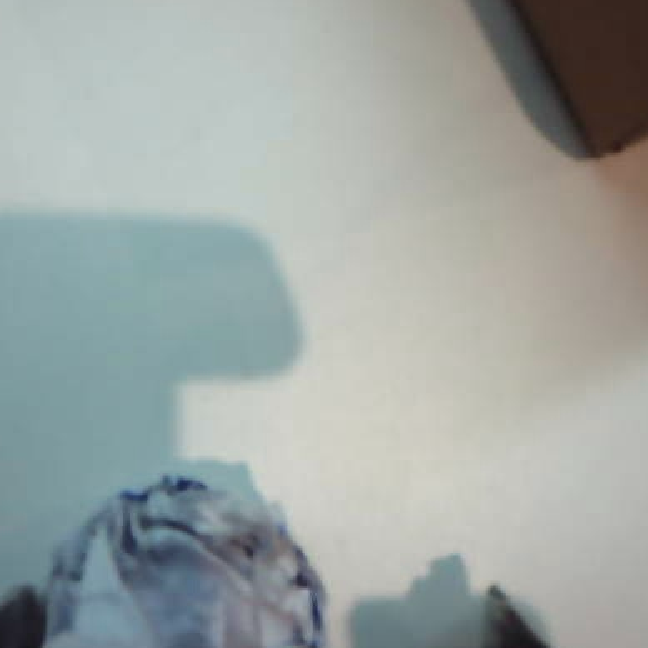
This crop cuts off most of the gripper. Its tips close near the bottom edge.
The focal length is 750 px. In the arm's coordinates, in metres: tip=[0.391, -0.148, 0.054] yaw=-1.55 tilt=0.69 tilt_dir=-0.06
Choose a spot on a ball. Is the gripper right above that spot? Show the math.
Ball: pixel (185, 603)
Where the gripper would land: (260, 618)
Gap right in the image ≈ -0.009 m
Gap up in the image ≈ 0.002 m
Image right, in the arm's axes = (cos(yaw), sin(yaw)) = (cos(-1.55), sin(-1.55)) = (0.021, -1.000)
Image up, in the arm's axes = (-sin(yaw), cos(yaw)) = (1.000, 0.021)
Move = gap right × image right + gap up × image up = -0.009 × (0.021, -1.000) + 0.002 × (1.000, 0.021) = (0.002, 0.009) m
New position = tip + move = (0.391, -0.148) + (0.002, 0.009) = (0.393, -0.139) m
Distance to move = √(0.002² + 0.009²) = 0.009 m
Lined up (within 0.02 m)? 0.009 < 0.02, so yes
